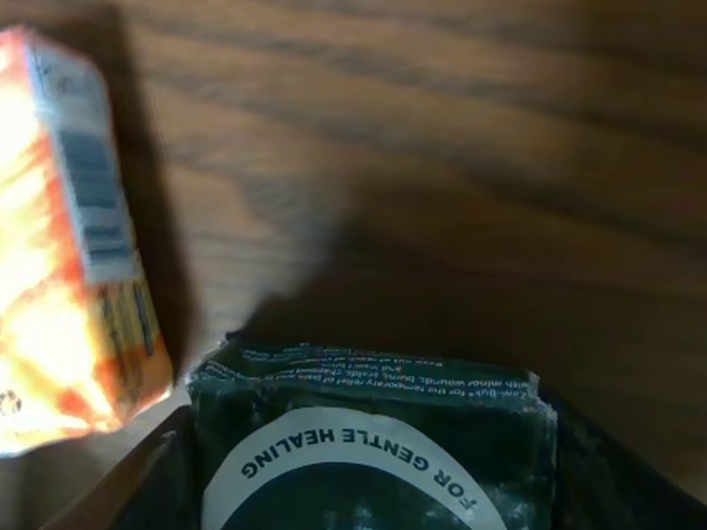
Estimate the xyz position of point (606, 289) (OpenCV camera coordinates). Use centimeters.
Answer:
(4.7, 0.4, 9.9)

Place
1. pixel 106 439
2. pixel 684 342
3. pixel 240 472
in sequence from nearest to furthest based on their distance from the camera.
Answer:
pixel 240 472
pixel 684 342
pixel 106 439

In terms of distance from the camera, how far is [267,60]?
0.358ft

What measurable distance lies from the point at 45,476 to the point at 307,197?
3.51 inches

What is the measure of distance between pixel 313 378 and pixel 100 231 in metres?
0.050

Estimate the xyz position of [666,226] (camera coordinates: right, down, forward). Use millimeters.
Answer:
(57, -7, 96)

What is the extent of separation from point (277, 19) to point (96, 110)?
0.040 m

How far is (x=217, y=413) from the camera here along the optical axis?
78 millimetres

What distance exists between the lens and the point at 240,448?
3.03 inches

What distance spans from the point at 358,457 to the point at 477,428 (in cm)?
1.7

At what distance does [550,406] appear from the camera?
0.249 ft

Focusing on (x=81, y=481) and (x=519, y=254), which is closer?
(x=519, y=254)

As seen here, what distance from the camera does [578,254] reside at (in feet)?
0.327

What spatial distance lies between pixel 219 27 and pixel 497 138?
0.062m

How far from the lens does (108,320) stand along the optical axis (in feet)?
0.311

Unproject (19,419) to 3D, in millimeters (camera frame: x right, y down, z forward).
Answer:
(-56, 26, 91)

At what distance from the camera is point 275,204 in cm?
11.0

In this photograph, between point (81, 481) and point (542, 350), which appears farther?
point (81, 481)

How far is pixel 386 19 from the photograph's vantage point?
10.4 cm

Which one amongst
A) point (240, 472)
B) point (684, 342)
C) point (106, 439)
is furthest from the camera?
point (106, 439)

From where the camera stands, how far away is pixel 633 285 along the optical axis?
9.8 cm

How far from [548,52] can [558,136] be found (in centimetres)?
1.6

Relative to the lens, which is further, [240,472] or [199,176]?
[199,176]
